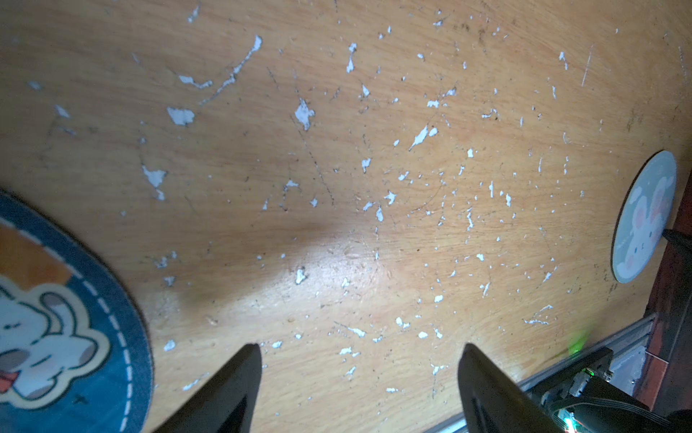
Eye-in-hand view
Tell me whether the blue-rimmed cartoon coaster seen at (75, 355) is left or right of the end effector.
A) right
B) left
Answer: B
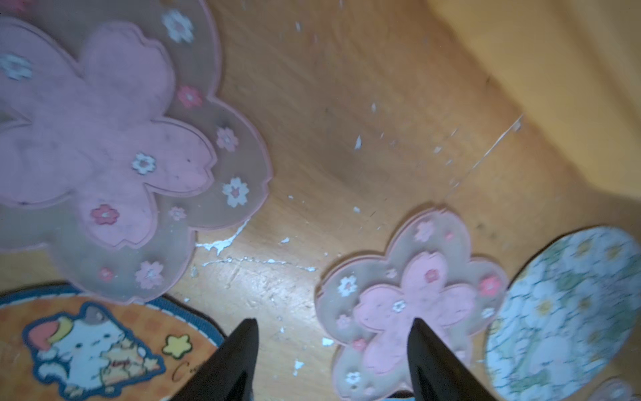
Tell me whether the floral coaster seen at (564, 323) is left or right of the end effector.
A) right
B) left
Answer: A
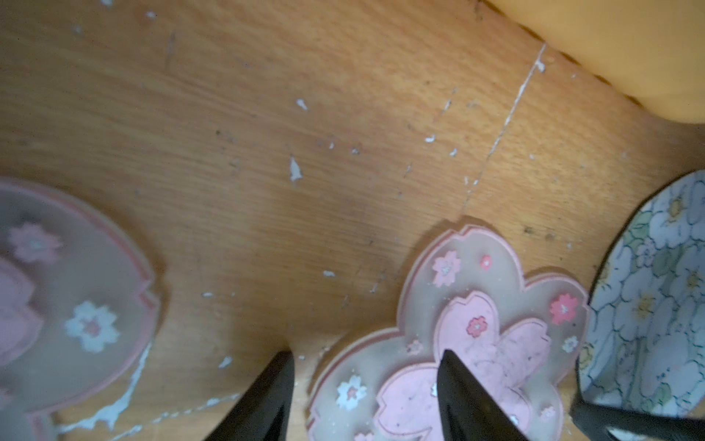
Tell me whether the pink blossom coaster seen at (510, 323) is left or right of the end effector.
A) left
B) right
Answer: B
